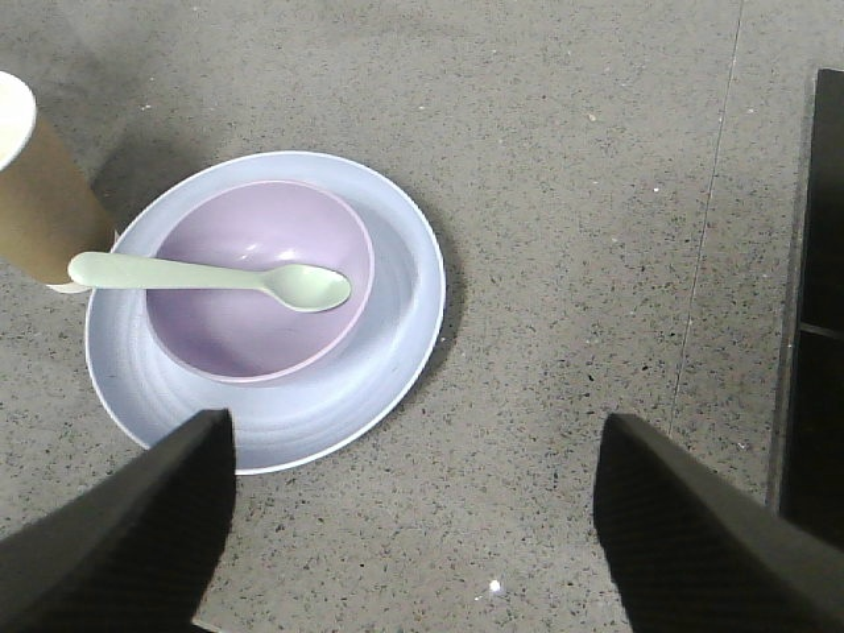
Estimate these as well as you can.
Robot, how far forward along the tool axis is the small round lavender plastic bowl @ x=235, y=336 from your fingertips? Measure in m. 0.266 m.
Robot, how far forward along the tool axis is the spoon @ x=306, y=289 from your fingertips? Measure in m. 0.282 m.
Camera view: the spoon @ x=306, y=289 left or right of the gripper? Left.
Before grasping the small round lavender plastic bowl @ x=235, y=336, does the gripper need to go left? Yes.
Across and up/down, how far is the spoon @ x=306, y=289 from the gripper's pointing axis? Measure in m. Left 0.069 m; down 0.073 m.
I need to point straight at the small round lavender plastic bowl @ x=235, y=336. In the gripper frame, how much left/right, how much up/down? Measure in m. Left 0.112 m; down 0.098 m.
